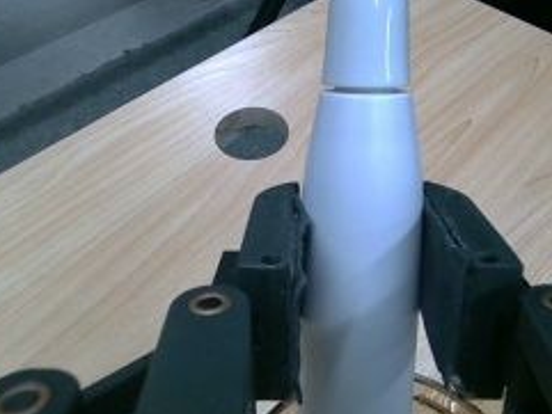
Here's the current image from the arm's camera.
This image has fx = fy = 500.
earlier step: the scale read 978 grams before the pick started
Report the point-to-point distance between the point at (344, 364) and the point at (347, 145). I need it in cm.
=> The vector from the point at (344, 364) to the point at (347, 145) has a length of 4.1 cm.
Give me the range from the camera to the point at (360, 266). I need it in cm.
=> The point at (360, 266) is at a depth of 8.8 cm.
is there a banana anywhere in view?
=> no, there isn't one
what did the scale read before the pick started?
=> 978 grams
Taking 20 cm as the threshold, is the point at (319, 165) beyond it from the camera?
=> Nope.
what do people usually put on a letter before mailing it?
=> a stamp
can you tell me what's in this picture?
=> a black gripper is holding a smooth white bottle-shaped object over a light wood-grain surface with a round hole in it.
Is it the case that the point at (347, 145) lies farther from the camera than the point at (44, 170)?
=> Nope.
